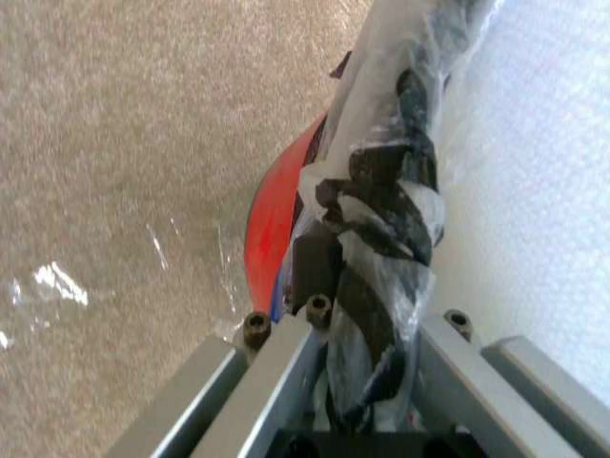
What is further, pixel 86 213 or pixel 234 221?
pixel 234 221

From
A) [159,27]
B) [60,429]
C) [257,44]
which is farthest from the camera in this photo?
[257,44]

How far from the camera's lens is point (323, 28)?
1.619 feet

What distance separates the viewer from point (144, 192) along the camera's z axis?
349 millimetres

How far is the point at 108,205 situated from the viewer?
13.07 inches

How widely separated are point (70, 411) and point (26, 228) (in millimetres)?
148

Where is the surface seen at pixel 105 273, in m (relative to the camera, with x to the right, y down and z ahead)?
(-0.213, 0.036, 0.331)

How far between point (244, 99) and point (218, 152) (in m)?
0.069

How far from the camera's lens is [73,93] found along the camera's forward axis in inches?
12.72

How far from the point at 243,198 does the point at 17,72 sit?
24.5cm

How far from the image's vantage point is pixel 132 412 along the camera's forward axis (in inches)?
13.60

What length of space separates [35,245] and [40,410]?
0.411 ft

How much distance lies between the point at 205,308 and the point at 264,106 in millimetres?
219

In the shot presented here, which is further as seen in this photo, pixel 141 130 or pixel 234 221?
pixel 234 221

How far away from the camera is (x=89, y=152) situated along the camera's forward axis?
326 millimetres

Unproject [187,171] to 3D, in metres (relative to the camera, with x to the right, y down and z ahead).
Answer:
(-0.140, -0.052, 0.372)

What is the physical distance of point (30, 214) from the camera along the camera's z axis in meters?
0.300

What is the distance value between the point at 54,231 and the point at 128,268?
0.237 feet

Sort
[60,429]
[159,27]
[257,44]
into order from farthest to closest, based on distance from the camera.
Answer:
[257,44] > [159,27] > [60,429]

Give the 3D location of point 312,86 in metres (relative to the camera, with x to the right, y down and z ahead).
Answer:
(0.013, -0.166, 0.477)

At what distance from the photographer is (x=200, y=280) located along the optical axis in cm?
38.1

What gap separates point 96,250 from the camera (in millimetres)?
327
